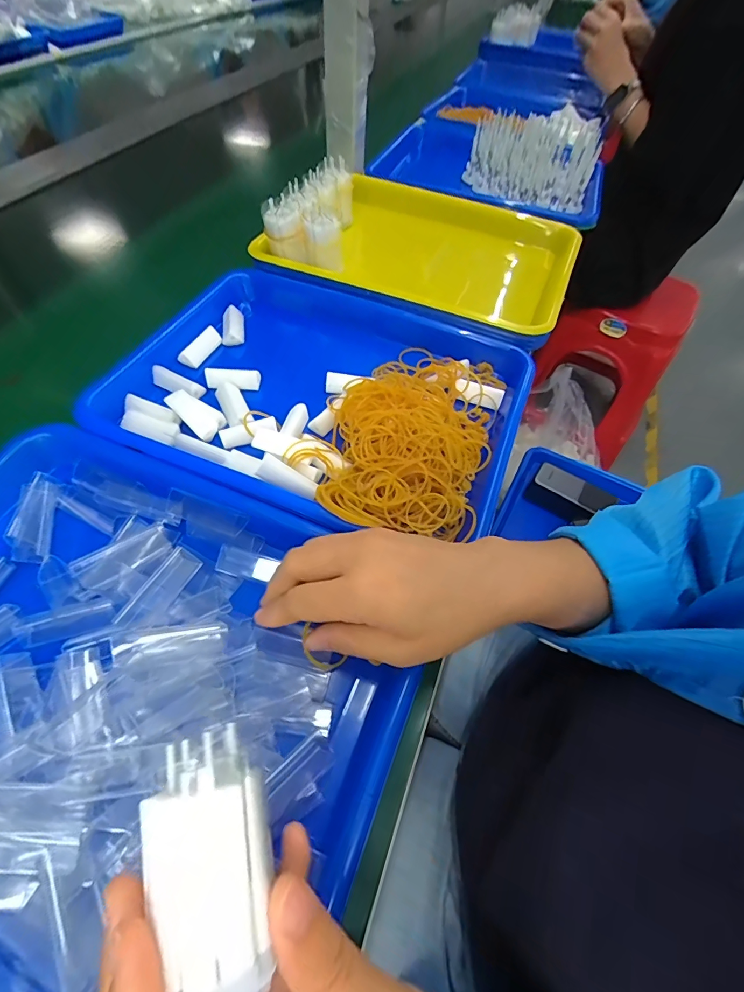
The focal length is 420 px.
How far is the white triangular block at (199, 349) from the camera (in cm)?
40.3
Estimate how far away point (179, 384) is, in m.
0.368
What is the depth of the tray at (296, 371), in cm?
37.1
